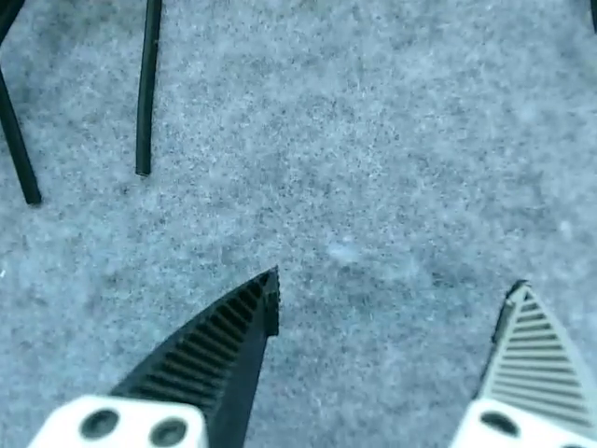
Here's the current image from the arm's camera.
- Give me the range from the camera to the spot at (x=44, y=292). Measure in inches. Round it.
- The camera is separated from the spot at (x=44, y=292) by 6 inches.
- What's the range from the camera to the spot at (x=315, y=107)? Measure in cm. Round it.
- From where the picture was taken, the spot at (x=315, y=107) is about 13 centimetres away.
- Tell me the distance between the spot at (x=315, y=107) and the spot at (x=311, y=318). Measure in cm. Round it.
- distance from the spot at (x=315, y=107) to the spot at (x=311, y=318) is roughly 7 centimetres
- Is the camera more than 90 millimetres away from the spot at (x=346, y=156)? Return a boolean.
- true
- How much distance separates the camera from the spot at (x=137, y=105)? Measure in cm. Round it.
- In camera coordinates, the spot at (x=137, y=105) has a depth of 14 centimetres.
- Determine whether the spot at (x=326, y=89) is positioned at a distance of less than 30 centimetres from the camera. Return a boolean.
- true
